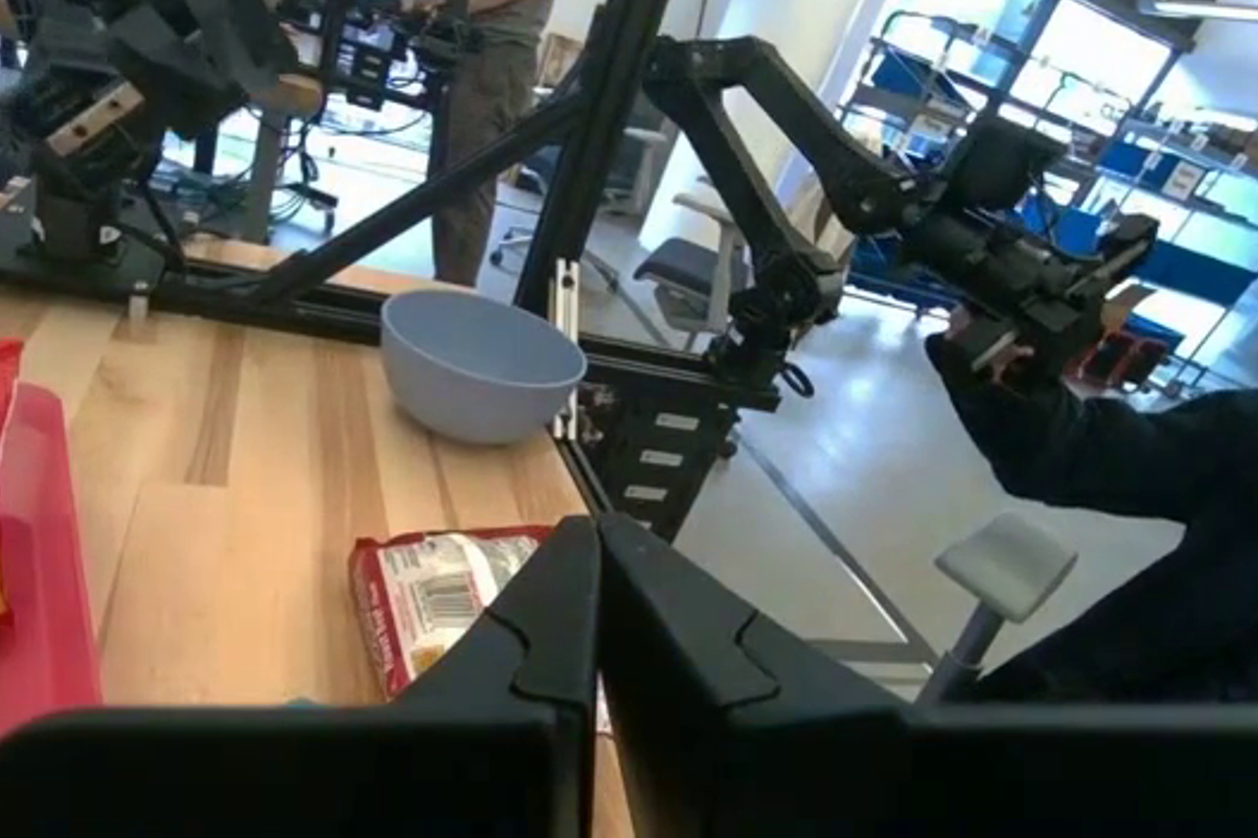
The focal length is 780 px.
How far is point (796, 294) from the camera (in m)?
0.720
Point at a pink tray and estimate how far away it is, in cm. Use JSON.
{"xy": [5, 672], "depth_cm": 29.2}
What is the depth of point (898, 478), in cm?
304.1
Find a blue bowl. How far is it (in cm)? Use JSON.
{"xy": [509, 385], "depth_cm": 49.4}
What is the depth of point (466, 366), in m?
0.610
